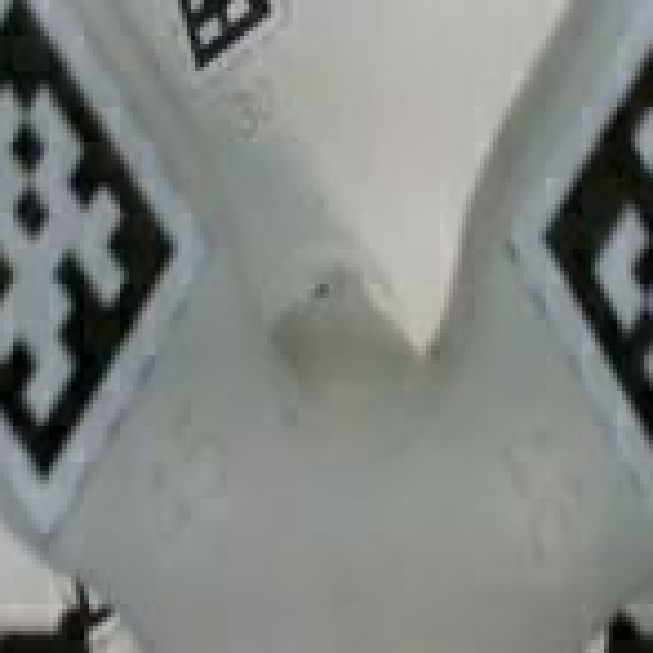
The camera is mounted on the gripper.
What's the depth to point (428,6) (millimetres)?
Around 169 mm
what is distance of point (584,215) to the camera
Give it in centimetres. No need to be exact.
Around 7 cm
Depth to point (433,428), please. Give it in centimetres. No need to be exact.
Around 7 cm
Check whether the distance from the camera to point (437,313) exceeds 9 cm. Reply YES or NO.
YES
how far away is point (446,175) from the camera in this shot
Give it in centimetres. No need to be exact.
Around 17 cm
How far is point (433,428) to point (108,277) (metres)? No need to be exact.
Around 0.03 m
